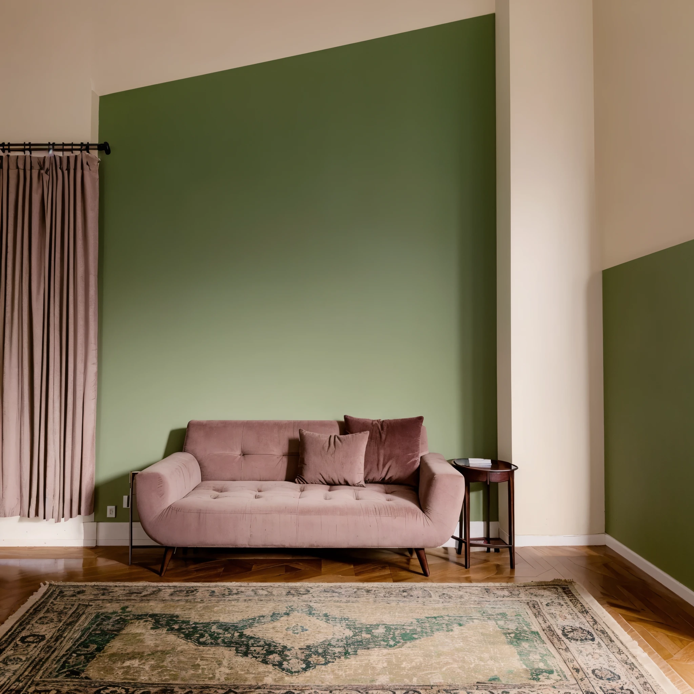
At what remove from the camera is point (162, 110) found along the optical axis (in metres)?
3.96

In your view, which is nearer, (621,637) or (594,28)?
(621,637)

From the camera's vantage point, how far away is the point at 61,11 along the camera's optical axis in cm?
383

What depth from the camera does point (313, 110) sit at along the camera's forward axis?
397 cm

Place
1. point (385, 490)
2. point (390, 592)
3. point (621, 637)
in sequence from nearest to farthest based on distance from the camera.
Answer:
point (621, 637), point (390, 592), point (385, 490)

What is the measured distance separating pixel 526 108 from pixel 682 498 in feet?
8.92

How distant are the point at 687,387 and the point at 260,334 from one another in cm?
272

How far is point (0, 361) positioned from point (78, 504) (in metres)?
1.15

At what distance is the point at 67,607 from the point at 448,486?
210 cm

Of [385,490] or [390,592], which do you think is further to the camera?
[385,490]

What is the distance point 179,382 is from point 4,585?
5.19 feet

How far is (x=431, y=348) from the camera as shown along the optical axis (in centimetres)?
391

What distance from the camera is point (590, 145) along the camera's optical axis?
12.5 feet

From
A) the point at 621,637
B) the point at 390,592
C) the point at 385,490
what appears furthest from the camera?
the point at 385,490

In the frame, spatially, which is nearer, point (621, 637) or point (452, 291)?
point (621, 637)

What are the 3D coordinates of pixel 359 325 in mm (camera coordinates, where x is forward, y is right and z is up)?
(3922, 89, 162)

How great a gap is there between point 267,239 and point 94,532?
95.9 inches

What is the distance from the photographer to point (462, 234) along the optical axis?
395 centimetres

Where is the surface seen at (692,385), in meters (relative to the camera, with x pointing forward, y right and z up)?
(2.82, 1.84, -0.20)

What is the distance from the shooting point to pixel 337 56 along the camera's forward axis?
13.1ft

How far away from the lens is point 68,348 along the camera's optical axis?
12.1 feet

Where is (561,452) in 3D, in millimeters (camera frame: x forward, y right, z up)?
(3697, 1498, -736)

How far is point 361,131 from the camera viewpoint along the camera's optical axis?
397cm
